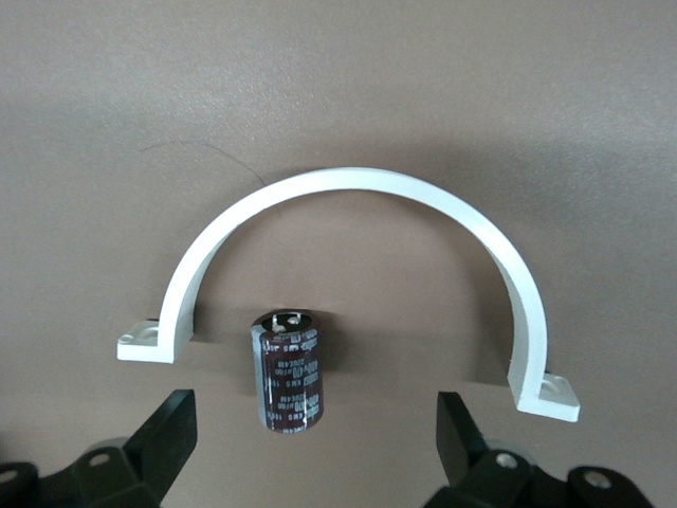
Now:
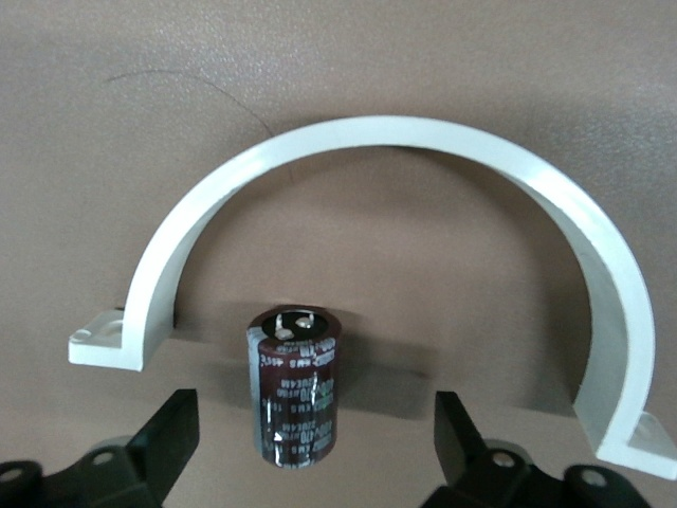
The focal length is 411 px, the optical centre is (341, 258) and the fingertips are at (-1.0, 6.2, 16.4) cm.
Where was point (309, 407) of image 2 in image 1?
[300, 382]
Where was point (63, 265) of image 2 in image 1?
[107, 287]
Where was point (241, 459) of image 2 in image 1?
[249, 427]
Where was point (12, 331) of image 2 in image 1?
[64, 343]
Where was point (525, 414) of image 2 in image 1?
[471, 386]
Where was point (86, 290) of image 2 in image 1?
[124, 307]
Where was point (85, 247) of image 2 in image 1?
[124, 273]
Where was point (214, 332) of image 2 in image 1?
[225, 333]
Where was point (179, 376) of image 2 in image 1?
[200, 365]
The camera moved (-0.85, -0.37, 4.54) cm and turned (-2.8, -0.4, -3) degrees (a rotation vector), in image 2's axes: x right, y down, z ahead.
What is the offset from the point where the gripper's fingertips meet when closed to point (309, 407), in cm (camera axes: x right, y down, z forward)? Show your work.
In image 1: (300, 382)
Lens distortion: small
Without the rotation = (300, 382) rotated by (2.8, 0.4, 3) degrees = (298, 358)
Shift in y = 358 - 407 = -49 px
Pixels from centre = 358 - 258 = 100 px
Depth = (focal length × move down - pixels from centre × move ahead) / shift = (411 × (-0.37) - 100 × 4.54) / (-49) = (-152.07 - 454) / (-49) = -606.07 / (-49) = 12.4 cm
Right of the camera = (x - centre x) × depth / focal length = (309 - 341) × 12.4 / 411 = -1.0 cm
Down from the camera = (y - centre y) × depth / focal length = (407 - 258) × 12.4 / 411 = 4.5 cm
From the fingertips = (right, down, depth) - fingertips = (-1.0, 4.5, 12.4) - (-1.0, 6.2, 16.4) = (0.0, -1.7, -4.0) cm
Between the fingers? no
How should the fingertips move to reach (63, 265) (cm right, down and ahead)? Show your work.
In image 1: (107, 287)
Lens distortion: small
Without the rotation = (107, 287) rotated by (2.8, 0.4, 3) degrees = (110, 255)
Shift in x = 110 - 63 = 47 px
Pixels from centre = 110 - 341 = -231 px
Depth = (focal length × move right - pixels from centre × move ahead) / shift = (411 × (-0.85) - (-231) × 4.54) / 47 = (-349.35 - (-1048.74)) / 47 = 699.39 / 47 = 14.9 cm
Right of the camera = (x - centre x) × depth / focal length = (63 - 341) × 14.9 / 411 = -10.1 cm
Down from the camera = (y - centre y) × depth / focal length = (265 - 258) × 14.9 / 411 = 0.3 cm
From the fingertips = (right, down, depth) - fingertips = (-10.1, 0.3, 14.9) - (-1.0, 6.2, 16.4) = (-9.1, -5.9, -1.5) cm
Between the fingers? no
